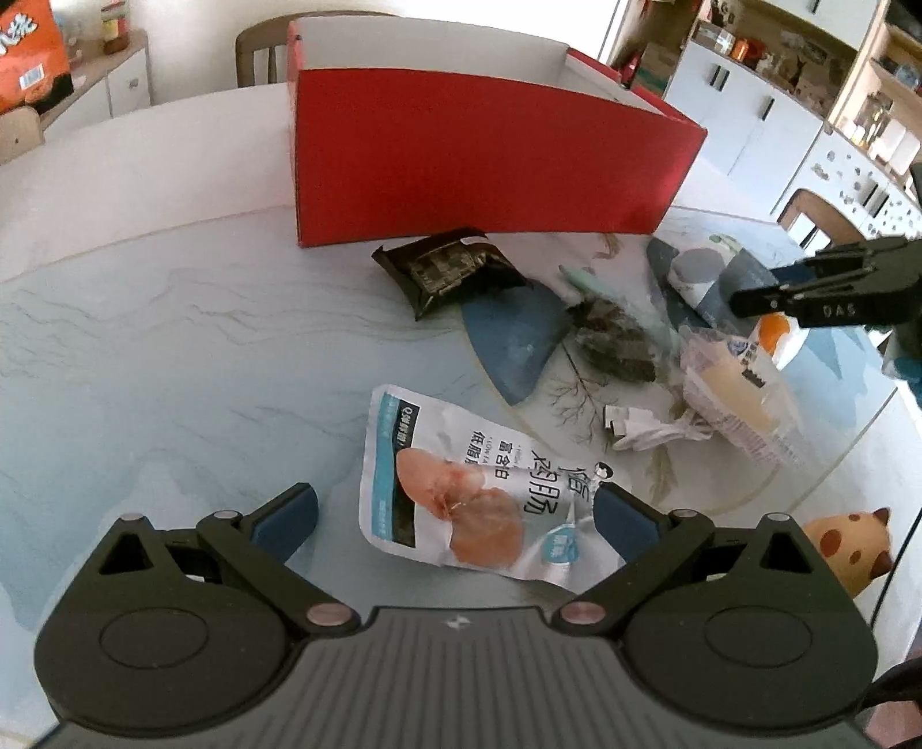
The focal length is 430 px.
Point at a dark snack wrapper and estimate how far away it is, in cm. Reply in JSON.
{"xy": [448, 267], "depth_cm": 21.3}
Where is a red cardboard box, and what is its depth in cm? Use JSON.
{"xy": [477, 155], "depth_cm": 22.7}
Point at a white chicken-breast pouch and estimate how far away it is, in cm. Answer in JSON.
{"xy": [466, 477], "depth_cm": 14.9}
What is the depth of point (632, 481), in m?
0.181
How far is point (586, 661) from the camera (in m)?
0.048
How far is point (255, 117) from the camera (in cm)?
33.7
